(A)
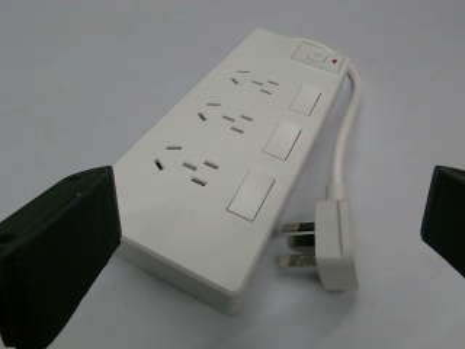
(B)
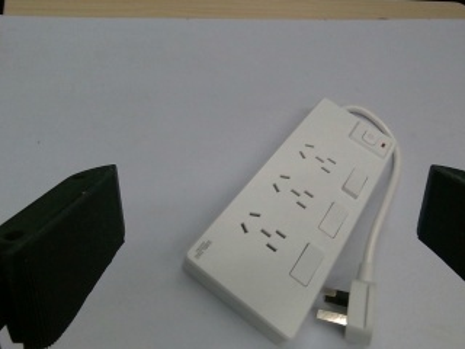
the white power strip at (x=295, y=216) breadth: 8.4 cm.
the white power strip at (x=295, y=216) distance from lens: 23.8 cm.
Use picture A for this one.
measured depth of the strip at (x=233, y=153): 17.4 cm.
